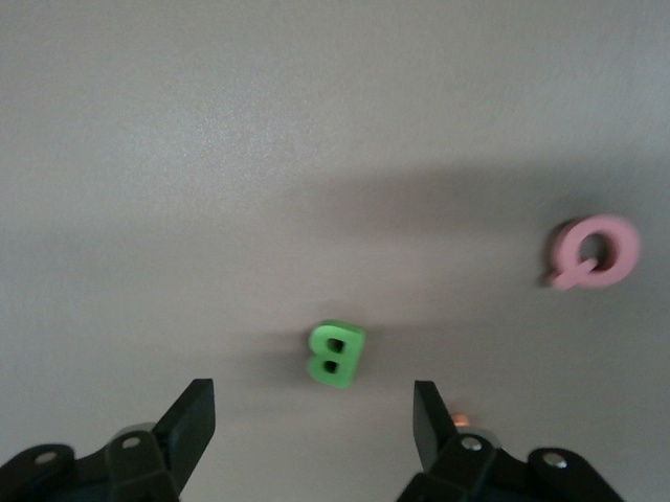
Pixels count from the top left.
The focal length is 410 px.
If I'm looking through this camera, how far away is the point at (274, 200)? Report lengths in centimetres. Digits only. 19.5
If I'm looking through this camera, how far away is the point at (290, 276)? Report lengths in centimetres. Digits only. 20.3
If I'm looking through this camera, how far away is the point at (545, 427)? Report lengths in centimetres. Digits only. 20.8
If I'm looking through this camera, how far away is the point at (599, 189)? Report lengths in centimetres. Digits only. 18.2
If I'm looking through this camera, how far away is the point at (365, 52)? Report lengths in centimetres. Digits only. 17.9
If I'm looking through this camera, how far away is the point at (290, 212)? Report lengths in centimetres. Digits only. 19.6
